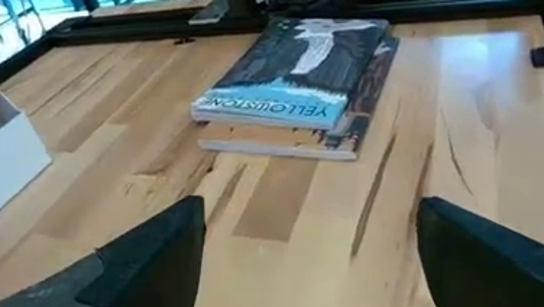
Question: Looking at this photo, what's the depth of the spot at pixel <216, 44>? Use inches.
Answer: 25.0 inches

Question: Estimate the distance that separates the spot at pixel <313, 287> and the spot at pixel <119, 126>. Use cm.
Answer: 30.9 centimeters

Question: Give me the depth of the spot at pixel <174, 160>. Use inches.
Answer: 17.0 inches

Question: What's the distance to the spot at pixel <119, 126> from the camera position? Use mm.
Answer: 505 millimeters

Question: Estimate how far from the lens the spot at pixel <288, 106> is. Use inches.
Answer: 16.7 inches

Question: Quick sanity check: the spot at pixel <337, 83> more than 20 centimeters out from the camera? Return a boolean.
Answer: true

